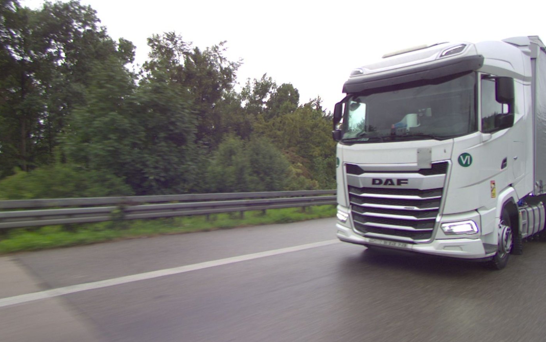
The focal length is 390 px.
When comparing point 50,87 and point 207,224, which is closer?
point 207,224

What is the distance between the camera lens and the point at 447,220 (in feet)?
19.8

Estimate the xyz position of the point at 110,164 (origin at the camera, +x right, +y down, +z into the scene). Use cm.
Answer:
(-551, -22, 1268)

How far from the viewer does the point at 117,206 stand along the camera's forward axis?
8.75 meters

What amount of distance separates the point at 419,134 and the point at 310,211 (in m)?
8.02

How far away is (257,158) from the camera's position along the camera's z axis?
20134 mm

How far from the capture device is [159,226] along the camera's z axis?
31.1 ft

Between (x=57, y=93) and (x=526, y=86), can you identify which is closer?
(x=526, y=86)

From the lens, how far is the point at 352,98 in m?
7.22

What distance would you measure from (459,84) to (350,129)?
2061mm

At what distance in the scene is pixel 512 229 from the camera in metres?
6.74

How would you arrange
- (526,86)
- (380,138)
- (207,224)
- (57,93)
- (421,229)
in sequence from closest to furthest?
(421,229) < (380,138) < (526,86) < (207,224) < (57,93)

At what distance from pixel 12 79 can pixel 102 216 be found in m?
41.1

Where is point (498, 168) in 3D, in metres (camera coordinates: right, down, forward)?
(3.37, -0.04, 6.27)

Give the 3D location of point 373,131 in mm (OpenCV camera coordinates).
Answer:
(1797, -686, 7286)

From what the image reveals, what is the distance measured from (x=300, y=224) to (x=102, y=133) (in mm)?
7280

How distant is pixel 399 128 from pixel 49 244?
6899 millimetres

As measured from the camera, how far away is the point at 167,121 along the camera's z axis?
14319 mm

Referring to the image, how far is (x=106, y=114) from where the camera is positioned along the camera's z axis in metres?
13.3

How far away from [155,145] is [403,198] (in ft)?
31.5

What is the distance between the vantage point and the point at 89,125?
13.4 m

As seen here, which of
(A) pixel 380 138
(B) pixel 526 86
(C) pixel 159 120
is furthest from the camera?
(C) pixel 159 120

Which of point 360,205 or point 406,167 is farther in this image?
point 360,205
